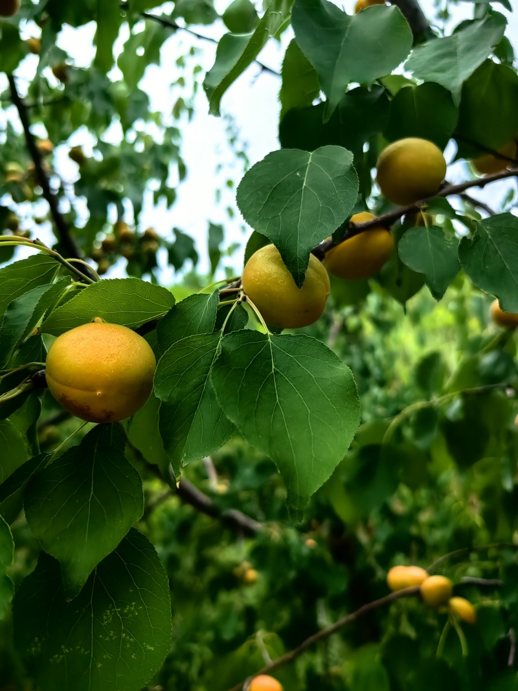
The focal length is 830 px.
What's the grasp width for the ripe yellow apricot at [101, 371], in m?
0.040 m
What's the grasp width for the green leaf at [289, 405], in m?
0.066 m
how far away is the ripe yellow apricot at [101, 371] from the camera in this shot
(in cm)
33.6 cm
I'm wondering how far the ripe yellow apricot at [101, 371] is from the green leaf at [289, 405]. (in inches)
3.1 in
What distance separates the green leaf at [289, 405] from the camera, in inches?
12.9 in
